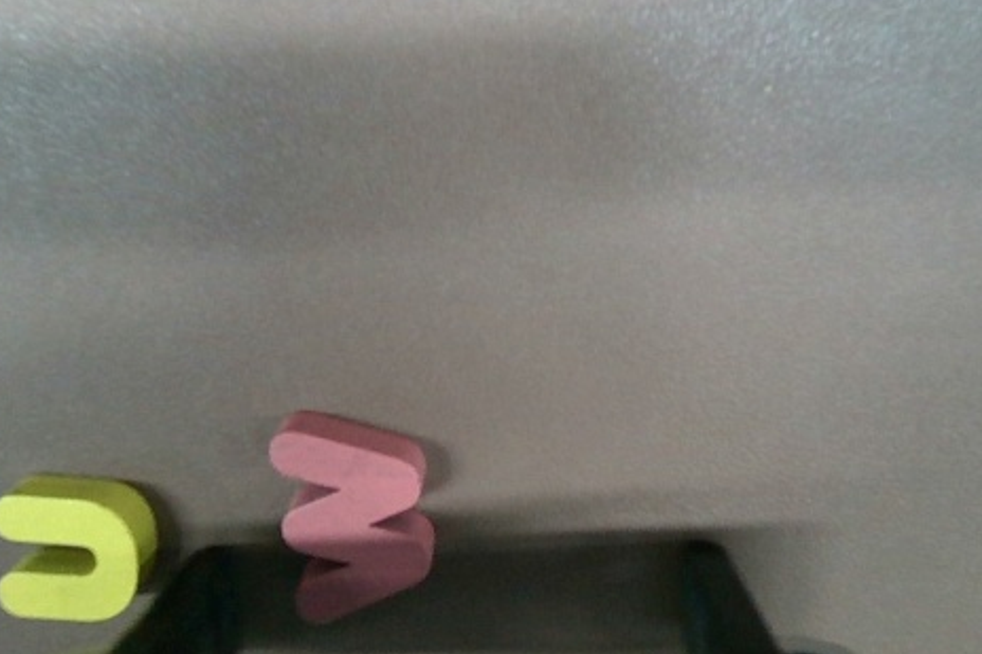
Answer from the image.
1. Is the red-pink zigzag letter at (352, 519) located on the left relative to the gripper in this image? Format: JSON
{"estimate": true}
